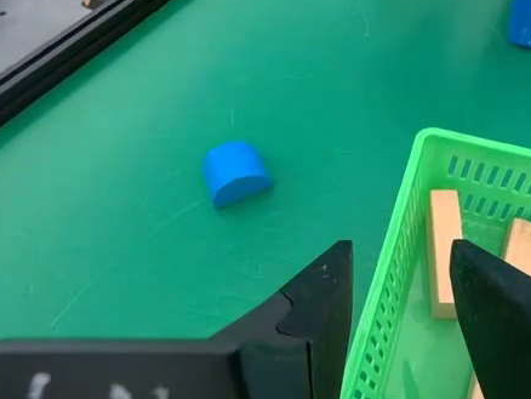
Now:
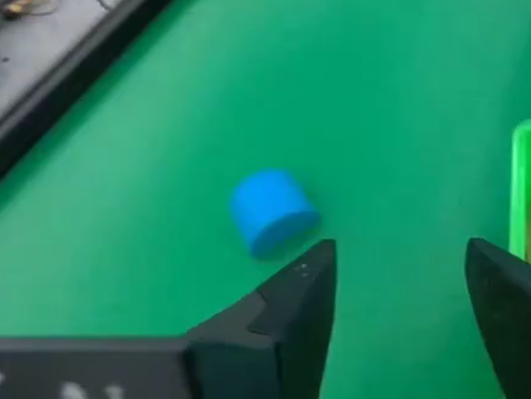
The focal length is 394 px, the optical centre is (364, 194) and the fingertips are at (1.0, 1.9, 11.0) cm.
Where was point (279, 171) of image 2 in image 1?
[245, 142]
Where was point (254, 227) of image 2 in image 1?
[218, 184]
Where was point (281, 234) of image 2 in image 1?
[240, 192]
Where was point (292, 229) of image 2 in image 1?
[250, 189]
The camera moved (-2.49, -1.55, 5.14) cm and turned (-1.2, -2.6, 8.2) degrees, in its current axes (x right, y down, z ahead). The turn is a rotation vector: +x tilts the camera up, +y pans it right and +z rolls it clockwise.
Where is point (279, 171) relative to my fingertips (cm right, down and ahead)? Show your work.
Match in image 1: (245, 142)
Lens distortion: small, but there's too little parallax to triangulate reliably
Estimated depth ~ 20.4 cm
Right of the camera = (x - centre x) * depth / focal length = (279 - 364) * 20.4 / 394 = -4.4 cm
Down from the camera = (y - centre y) * depth / focal length = (171 - 194) * 20.4 / 394 = -1.2 cm
Offset = (right, down, depth) - fingertips = (-4.4, -1.2, 20.4) - (1.0, 1.9, 11.0) = (-5.4, -3.1, 9.4) cm
Between the fingers? no
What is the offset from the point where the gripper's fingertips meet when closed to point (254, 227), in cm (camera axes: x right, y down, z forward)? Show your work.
Match in image 1: (218, 184)
Lens distortion: small
With the camera's turn undone = (218, 184) rotated by (1.2, 2.6, -8.2) degrees = (237, 195)
Shift in y = 195 - 227 = -32 px
Pixels from centre = 195 - 194 = 1 px
Depth = (focal length * move down - pixels from centre * move ahead) / shift = (394 * (-1.55) - 1 * 5.14) / (-32) = (-610.7 - 5.14) / (-32) = -615.84 / (-32) = 19.2 cm
Right of the camera = (x - centre x) * depth / focal length = (254 - 364) * 19.2 / 394 = -5.4 cm
Down from the camera = (y - centre y) * depth / focal length = (227 - 194) * 19.2 / 394 = 1.6 cm
Offset = (right, down, depth) - fingertips = (-5.4, 1.6, 19.2) - (1.0, 1.9, 11.0) = (-6.4, -0.3, 8.2) cm
Between the fingers? no
